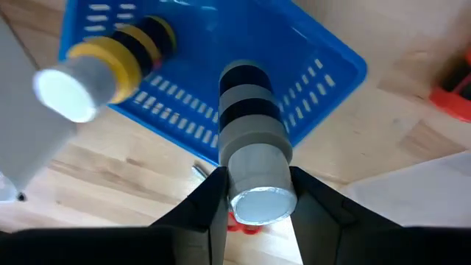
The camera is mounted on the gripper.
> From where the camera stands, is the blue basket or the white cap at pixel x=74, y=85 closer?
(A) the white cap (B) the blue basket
A
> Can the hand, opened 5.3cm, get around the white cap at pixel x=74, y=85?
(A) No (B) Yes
B
